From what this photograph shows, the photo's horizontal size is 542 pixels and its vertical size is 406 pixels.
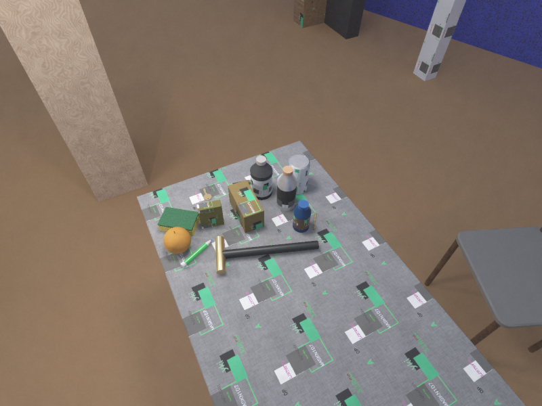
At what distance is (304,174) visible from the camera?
1.113 m

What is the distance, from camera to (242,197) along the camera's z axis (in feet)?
3.510

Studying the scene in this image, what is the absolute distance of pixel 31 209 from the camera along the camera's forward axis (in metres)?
2.279

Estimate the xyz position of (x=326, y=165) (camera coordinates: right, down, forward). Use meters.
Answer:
(0.387, -0.264, 2.552)

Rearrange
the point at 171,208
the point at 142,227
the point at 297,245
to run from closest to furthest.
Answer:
1. the point at 297,245
2. the point at 171,208
3. the point at 142,227

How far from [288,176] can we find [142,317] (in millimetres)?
1249

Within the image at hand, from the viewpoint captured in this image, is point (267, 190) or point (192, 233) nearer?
point (192, 233)

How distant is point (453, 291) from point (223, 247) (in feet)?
4.888

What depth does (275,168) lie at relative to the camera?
1257 mm

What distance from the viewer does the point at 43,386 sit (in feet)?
5.366

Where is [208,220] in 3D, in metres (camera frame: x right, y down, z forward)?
(-0.184, 0.051, 1.068)

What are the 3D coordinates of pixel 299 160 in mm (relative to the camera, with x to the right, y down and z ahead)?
(88, -129, 1108)

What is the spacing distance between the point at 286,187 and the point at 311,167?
0.791ft

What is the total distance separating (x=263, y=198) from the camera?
3.808 feet

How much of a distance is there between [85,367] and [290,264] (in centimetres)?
128.2

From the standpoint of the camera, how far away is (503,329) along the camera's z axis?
5.969ft

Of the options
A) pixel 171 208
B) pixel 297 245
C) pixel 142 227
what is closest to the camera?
pixel 297 245

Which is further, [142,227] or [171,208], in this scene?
[142,227]

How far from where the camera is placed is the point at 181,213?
1.087 meters

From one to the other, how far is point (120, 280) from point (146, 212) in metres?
1.024

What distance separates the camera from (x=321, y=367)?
0.845 meters

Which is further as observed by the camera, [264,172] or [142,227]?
[142,227]

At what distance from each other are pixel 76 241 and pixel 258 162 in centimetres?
156.9
